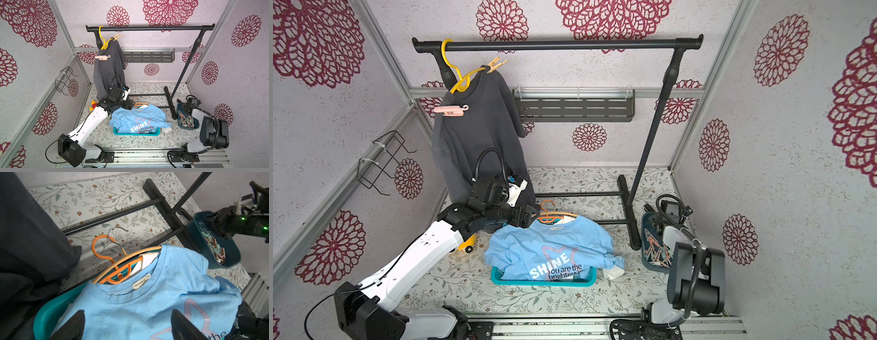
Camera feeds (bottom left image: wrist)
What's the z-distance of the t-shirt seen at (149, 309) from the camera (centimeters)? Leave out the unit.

20.9

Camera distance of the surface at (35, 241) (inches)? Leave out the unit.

7.9

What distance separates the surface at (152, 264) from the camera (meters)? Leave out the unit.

0.256

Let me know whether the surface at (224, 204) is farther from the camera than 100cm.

no

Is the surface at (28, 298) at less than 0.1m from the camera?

no

